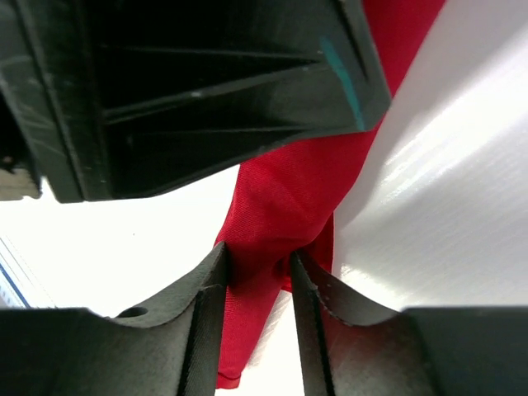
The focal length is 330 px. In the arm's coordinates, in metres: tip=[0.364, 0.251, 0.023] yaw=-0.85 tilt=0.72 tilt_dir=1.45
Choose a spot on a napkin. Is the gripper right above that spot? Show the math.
Napkin: pixel (280, 207)
Where the gripper would land: (257, 242)
Error right in the image ≈ 0.019 m
Error up in the image ≈ 0.026 m
Image right, in the arm's axes = (cos(yaw), sin(yaw)) = (cos(-0.85), sin(-0.85)) = (0.660, -0.751)
Image up, in the arm's axes = (-sin(yaw), cos(yaw)) = (0.751, 0.660)
Move = error right * image right + error up * image up = 0.019 * (0.660, -0.751) + 0.026 * (0.751, 0.660) = (0.032, 0.003) m
New position = tip + move = (0.364, 0.251) + (0.032, 0.003) = (0.396, 0.254) m
Distance to move = sqrt(0.032^2 + 0.003^2) = 0.032 m
Lined up (within 0.02 m)? 0.032 >= 0.02, so no
